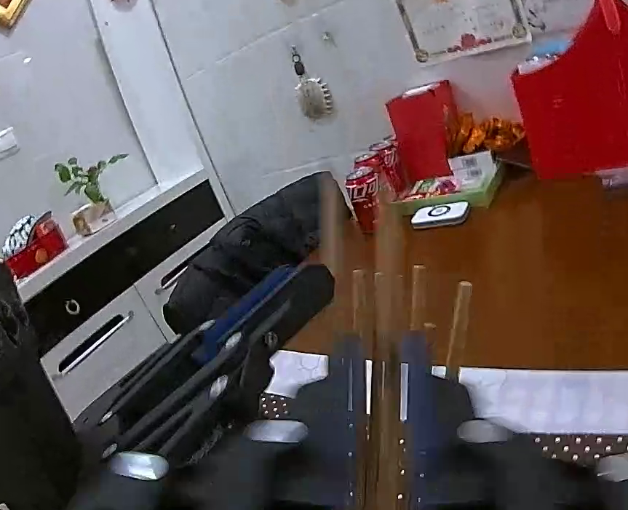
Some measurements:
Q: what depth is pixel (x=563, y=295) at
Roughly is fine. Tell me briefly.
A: Close to 0.4 m.
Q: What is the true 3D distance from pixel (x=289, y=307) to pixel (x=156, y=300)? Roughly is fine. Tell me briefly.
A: ~1.3 m
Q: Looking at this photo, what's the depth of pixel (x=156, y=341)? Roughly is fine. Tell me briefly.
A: It's 1.3 m away.
